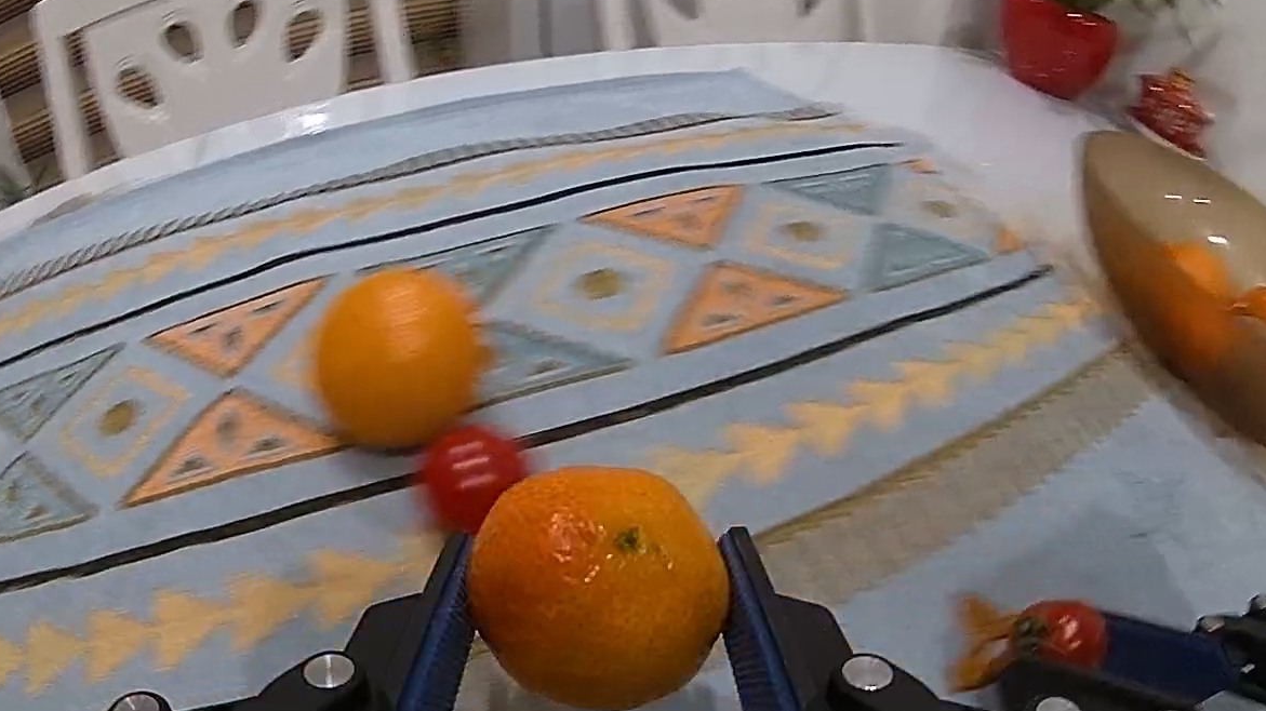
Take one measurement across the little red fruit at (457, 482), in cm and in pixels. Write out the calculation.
Actual span ~ 2.8 cm
Edges: (432, 511), (501, 435)
Apparent span = sqrt((501 - 432)**2 + (511 - 435)**2) = 103 px
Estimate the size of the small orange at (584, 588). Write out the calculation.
Actual span ~ 4.2 cm
Edges: (468, 588), (728, 588)
Apparent span = 728 - 468 = 260 px
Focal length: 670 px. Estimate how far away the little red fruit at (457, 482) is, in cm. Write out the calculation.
Distance = focal length * actual span / apparent span = 670 * 2.8 / 103 = 18.2 cm
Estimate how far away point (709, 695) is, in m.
0.15
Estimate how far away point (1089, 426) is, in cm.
21.4
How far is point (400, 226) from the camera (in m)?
0.29
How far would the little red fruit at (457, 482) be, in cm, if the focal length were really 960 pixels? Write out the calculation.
Distance = focal length * actual span / apparent span = 960 * 2.8 / 103 = 26.1 cm
